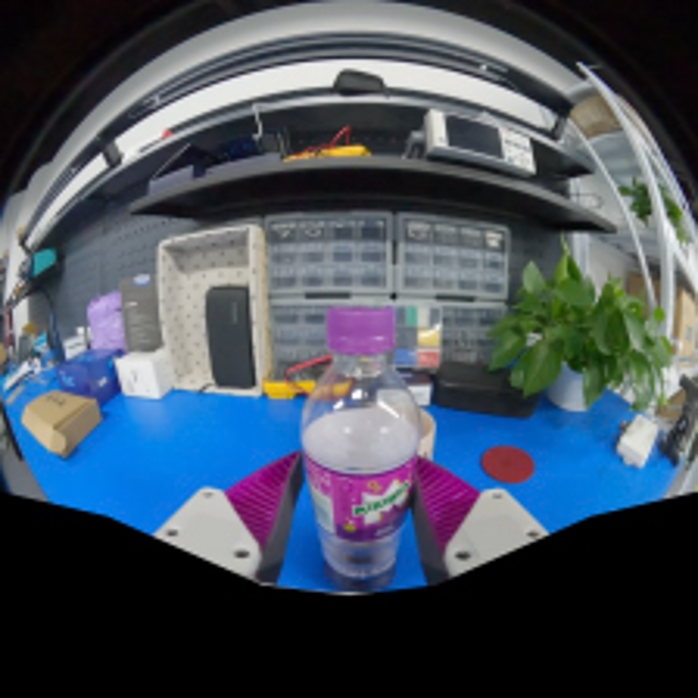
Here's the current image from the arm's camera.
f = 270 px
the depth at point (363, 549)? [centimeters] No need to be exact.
13 cm
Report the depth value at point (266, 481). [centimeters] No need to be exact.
11 cm
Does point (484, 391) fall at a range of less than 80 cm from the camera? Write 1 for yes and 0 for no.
1
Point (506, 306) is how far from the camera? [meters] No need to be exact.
0.57 m
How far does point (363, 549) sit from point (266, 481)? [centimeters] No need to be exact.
7 cm
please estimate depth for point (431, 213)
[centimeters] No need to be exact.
66 cm
